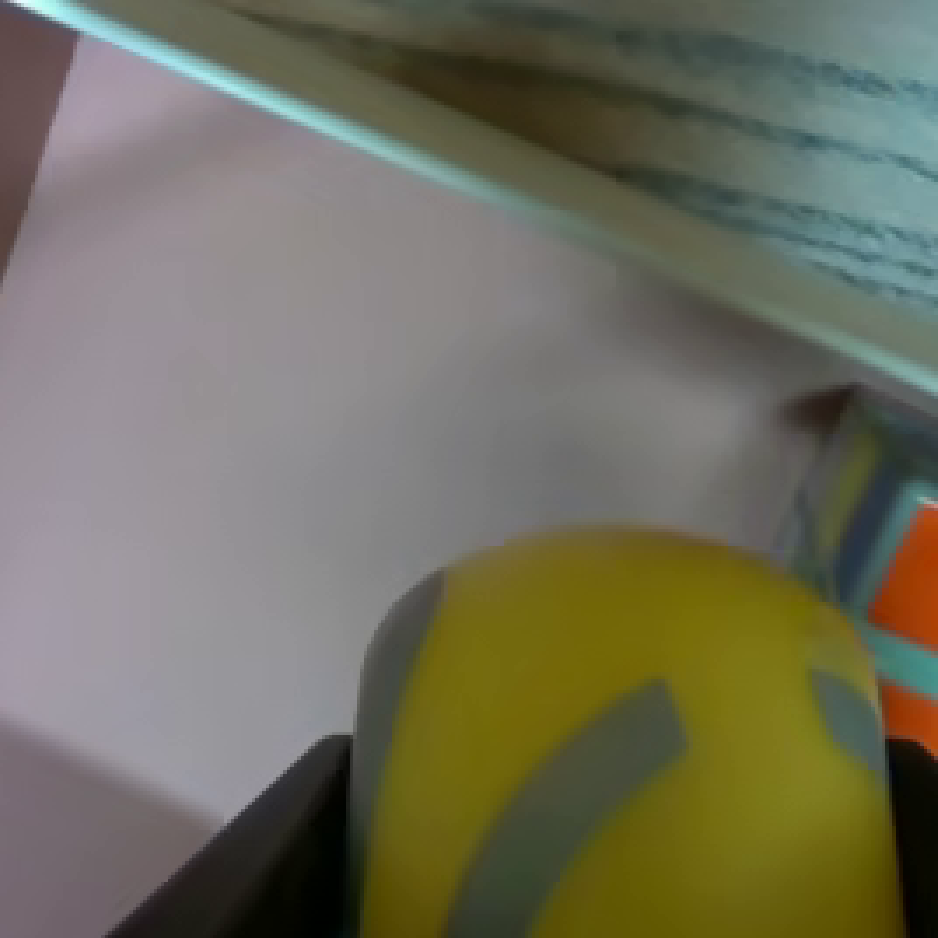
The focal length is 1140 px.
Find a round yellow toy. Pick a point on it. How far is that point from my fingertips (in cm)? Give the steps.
Where the fingertips would meet: at (603, 804), depth ≈ 9.5 cm
Round yellow toy: at (628, 831), depth ≈ 7.6 cm
Forward = object depth - fingertip depth = 7.6 - 9.5 = -1.9 cm
Right of the fingertips ≈ 0.2 cm
Down from the fingertips ≈ -0.5 cm
Total distance = √(forward² + right² + down²) = √((-1.9)² + 0.2² + (-0.5)²) = 2.0 cm
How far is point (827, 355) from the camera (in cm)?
17.5
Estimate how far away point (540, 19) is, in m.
0.170
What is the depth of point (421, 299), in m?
0.179
